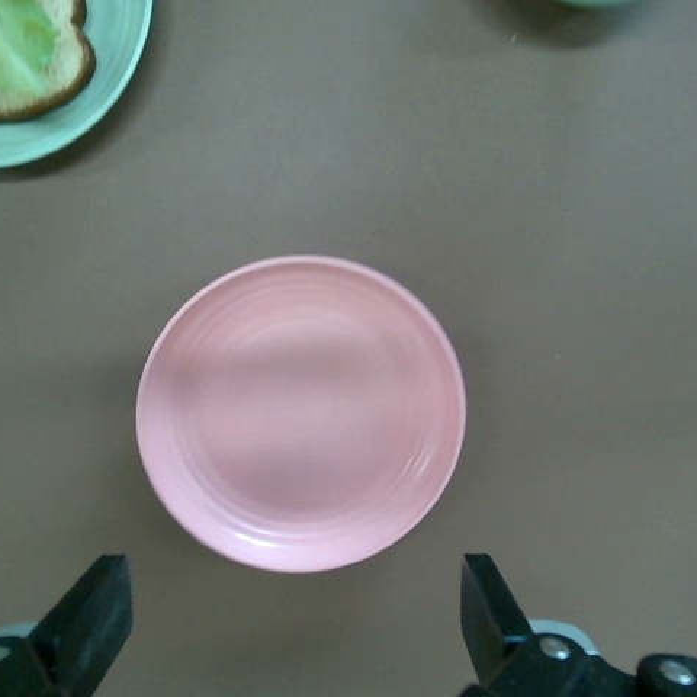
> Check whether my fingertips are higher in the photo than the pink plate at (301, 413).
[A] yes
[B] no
B
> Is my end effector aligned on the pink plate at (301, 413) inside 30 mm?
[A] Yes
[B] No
A
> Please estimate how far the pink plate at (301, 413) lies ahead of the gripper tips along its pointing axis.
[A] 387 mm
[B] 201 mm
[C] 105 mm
B
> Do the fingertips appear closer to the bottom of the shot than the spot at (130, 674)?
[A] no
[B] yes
A
